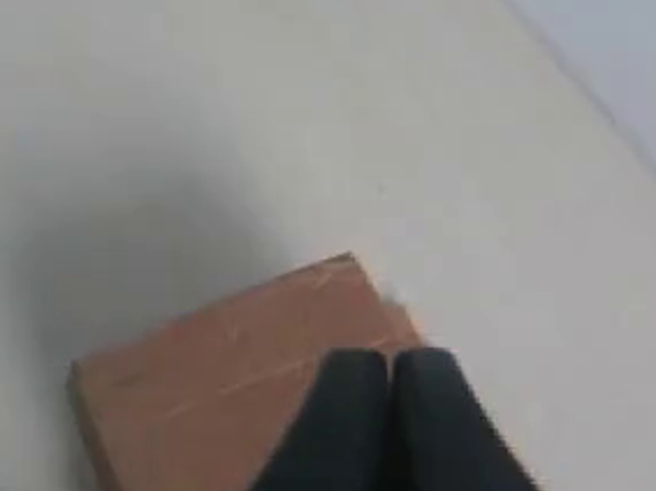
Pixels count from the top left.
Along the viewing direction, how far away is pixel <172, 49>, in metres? 0.717m.
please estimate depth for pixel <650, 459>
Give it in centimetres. 62.2cm.
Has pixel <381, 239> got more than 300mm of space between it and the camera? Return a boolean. True
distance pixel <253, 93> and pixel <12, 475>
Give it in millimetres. 264mm.
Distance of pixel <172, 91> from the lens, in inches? 27.6in.
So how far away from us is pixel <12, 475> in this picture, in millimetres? 576mm.
